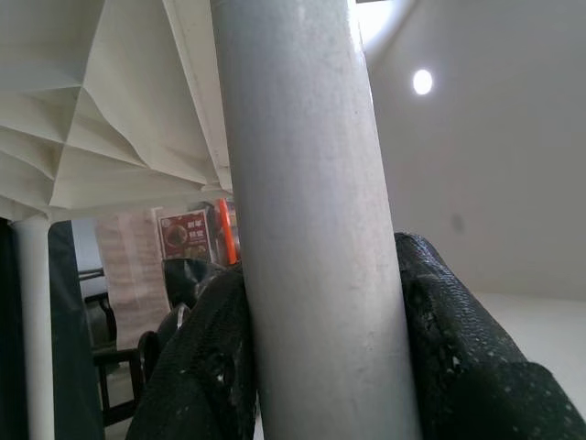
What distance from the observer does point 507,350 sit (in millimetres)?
56

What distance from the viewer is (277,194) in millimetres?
69

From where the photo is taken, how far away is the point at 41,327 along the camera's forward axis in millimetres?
478

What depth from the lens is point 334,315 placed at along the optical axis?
67 millimetres

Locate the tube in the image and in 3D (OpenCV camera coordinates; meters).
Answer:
(311,228), at (0.003, 0.002, 0.068)

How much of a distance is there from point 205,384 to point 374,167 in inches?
1.88

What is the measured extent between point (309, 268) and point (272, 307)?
0.034 feet

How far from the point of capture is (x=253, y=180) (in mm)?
71

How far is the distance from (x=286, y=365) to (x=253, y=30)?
0.203 feet

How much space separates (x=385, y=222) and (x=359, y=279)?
0.013 m

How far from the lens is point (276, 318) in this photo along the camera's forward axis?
0.227 feet

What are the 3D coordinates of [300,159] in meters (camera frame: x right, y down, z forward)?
(0.001, -0.010, 0.067)

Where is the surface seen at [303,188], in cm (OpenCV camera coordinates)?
(0.2, -0.5, 6.8)

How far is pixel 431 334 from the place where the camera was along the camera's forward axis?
6.2cm

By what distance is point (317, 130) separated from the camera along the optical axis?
67 millimetres
